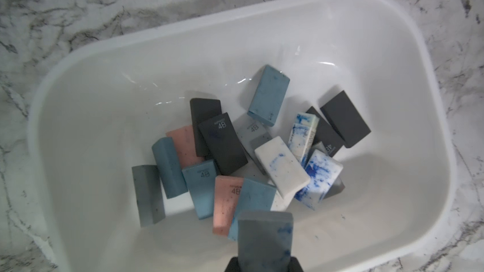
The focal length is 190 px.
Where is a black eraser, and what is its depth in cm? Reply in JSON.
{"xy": [216, 129], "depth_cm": 14.9}
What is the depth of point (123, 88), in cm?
13.1
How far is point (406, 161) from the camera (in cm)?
15.4
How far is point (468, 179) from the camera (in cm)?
19.2
